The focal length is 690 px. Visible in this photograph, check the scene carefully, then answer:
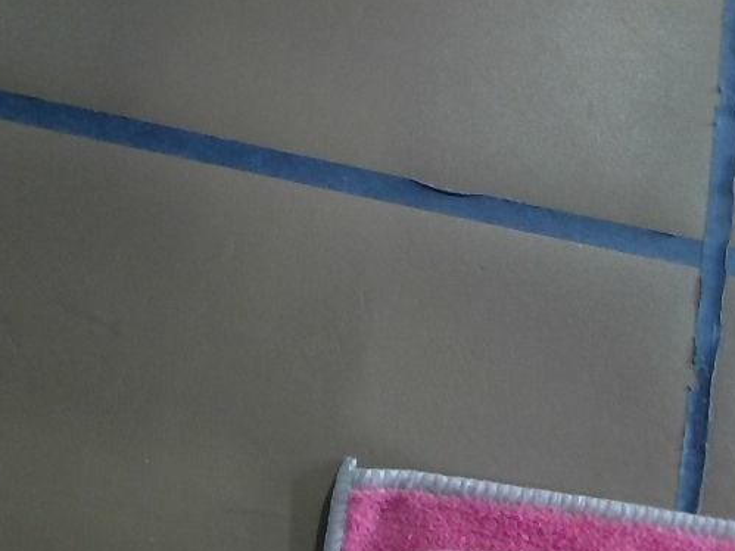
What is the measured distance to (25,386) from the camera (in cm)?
22.0

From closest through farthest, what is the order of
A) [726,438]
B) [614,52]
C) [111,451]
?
[111,451], [726,438], [614,52]

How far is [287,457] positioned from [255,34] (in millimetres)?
150

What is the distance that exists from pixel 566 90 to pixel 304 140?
10.0cm

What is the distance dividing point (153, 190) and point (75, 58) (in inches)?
2.20

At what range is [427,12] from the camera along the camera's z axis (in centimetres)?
25.7

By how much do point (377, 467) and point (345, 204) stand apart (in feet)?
0.30

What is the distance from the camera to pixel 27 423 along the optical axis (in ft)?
0.72

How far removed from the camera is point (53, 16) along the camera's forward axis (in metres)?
0.24

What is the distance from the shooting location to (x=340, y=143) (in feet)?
0.80

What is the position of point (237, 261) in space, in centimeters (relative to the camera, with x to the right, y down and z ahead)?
(-4.4, -0.5, 23.4)

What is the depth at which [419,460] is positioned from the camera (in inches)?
9.01

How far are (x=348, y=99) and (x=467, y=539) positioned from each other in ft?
0.51

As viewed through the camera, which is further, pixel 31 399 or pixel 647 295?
pixel 647 295

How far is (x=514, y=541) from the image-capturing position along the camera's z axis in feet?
0.73

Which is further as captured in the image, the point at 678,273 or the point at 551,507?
the point at 678,273

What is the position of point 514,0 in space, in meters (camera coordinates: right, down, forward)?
(0.056, -0.104, 0.261)

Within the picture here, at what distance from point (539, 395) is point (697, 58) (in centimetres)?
14.5

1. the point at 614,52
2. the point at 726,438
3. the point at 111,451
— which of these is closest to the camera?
the point at 111,451

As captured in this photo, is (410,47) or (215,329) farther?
(410,47)

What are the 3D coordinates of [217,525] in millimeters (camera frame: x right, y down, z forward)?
(-48, 80, 219)

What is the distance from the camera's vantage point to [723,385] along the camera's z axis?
245 millimetres

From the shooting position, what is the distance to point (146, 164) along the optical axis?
0.775ft
